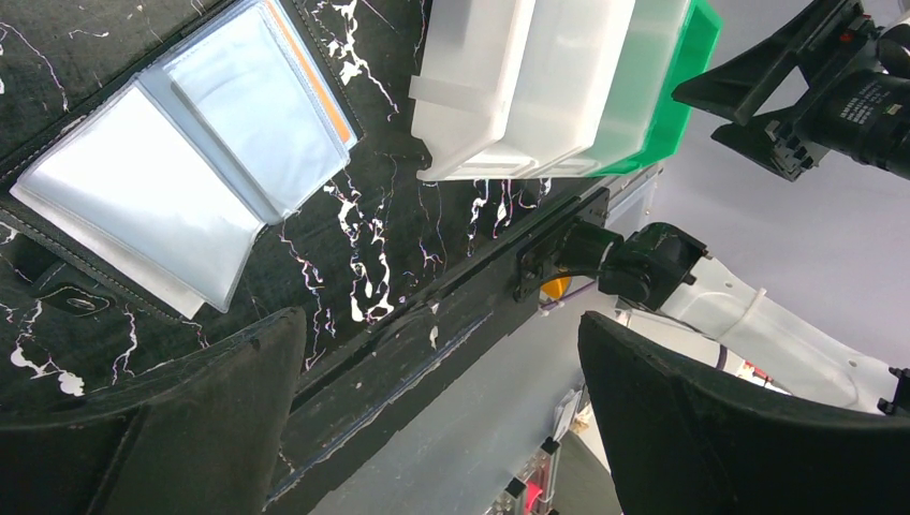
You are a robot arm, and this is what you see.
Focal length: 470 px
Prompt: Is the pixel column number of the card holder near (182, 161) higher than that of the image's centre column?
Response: No

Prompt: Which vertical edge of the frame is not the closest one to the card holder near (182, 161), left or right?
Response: Right

